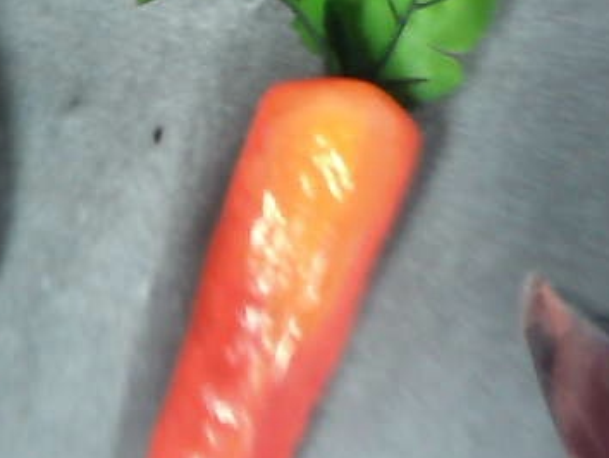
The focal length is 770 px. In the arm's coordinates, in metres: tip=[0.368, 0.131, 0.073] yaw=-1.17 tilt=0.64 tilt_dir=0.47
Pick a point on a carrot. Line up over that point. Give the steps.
Carrot: at (291, 253)
Where the gripper would land: (266, 305)
Gap right in the picture ≈ 0.005 m
Gap up in the picture ≈ 0.010 m
Picture right, in the arm's axes = (cos(yaw), sin(yaw)) = (cos(-1.17), sin(-1.17)) = (0.390, -0.921)
Picture up, in the arm's axes = (-sin(yaw), cos(yaw)) = (0.921, 0.390)
Move = gap right × picture right + gap up × picture up = 0.005 × (0.390, -0.921) + 0.010 × (0.921, 0.390) = (0.011, -0.001) m
New position = tip + move = (0.368, 0.131) + (0.011, -0.001) = (0.379, 0.130) m
Distance to move = √(0.011² + (-0.001)²) = 0.011 m
Lined up before moving (within 0.02 m)? 0.011 < 0.02, so yes
